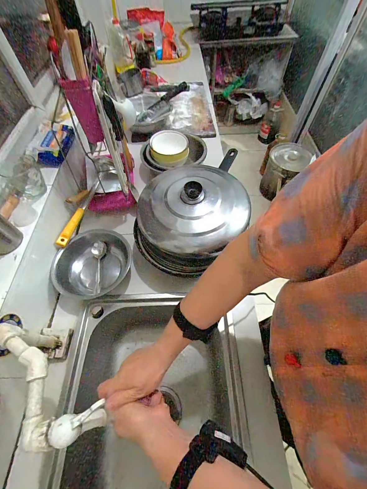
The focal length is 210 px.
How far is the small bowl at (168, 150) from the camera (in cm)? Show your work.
Edge pixels: (149, 149), (189, 149)
True size ≈ 14.5 cm
Size in pixels = 189 - 149 = 40 px
Distance = focal length × true size / size in pixels = 210 × 14.5 / 40 = 76.1 cm
